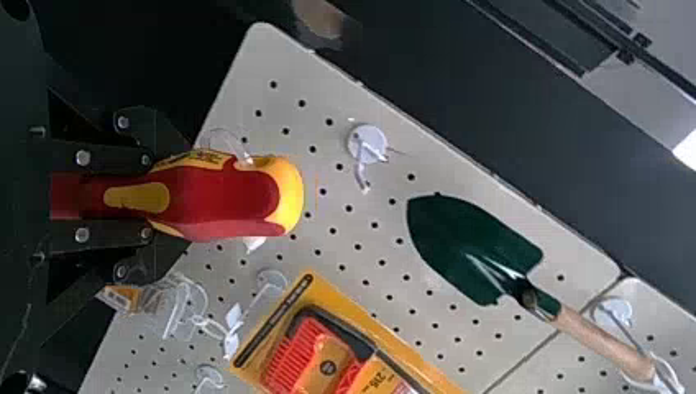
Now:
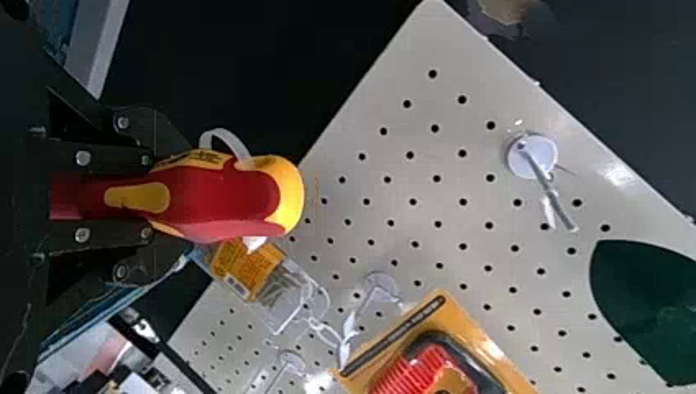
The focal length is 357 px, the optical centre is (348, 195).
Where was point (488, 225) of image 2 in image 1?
[348, 208]
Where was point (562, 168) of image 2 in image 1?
[393, 150]
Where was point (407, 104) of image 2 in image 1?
[259, 113]
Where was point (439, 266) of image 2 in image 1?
[317, 253]
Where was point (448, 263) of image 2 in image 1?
[325, 249]
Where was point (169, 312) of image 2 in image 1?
[79, 355]
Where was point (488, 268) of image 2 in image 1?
[358, 247]
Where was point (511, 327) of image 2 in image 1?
[390, 296]
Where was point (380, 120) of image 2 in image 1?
[239, 131]
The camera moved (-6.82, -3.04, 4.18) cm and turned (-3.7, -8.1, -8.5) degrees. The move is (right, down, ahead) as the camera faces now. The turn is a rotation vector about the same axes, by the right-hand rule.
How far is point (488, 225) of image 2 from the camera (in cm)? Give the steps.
Same point in image 1: (348, 208)
Lens distortion: small
Corrected for the turn = (348, 208) rotated by (3.7, 8.1, 8.5) degrees = (398, 189)
Parallax in x = 398 - 488 = -90 px
Pixels from centre = 398 - 348 = 50 px
Depth = (focal length * move right - pixels from centre * move ahead) / parallax = (357 * (-6.82) - 50 * 4.18) / (-90) = (-2434.74 - 209) / (-90) = -2643.74 / (-90) = 29.4 cm
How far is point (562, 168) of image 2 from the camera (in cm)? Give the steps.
Same point in image 1: (393, 150)
Lens distortion: small
Corrected for the turn = (393, 150) rotated by (3.7, 8.1, 8.5) degrees = (454, 136)
Parallax in x = 454 - 562 = -108 px
Pixels from centre = 454 - 348 = 106 px
Depth = (focal length * move right - pixels from centre * move ahead) / parallax = (357 * (-6.82) - 106 * 4.18) / (-108) = (-2434.74 - 443.08) / (-108) = -2877.82 / (-108) = 26.6 cm
